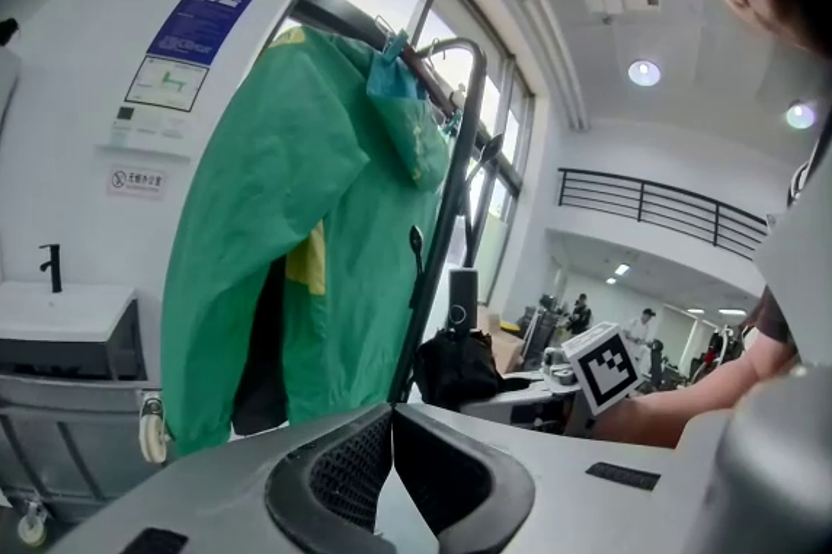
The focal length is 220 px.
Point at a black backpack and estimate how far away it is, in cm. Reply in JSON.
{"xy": [457, 361], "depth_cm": 23.1}
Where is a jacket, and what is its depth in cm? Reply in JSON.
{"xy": [296, 262], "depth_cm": 25.1}
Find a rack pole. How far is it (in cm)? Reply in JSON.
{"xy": [435, 268], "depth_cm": 28.2}
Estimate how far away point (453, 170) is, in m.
0.26
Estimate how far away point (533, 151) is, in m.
2.80
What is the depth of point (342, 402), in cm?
36.4
